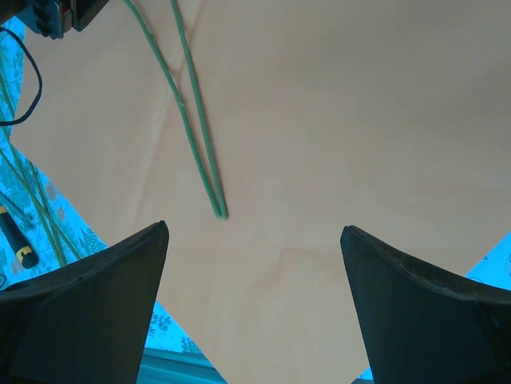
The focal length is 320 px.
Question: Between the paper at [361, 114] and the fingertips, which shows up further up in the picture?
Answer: The paper at [361, 114]

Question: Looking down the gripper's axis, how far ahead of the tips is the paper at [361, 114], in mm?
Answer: 98 mm

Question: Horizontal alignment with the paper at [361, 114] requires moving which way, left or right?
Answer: Right

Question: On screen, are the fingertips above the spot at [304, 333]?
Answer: Yes

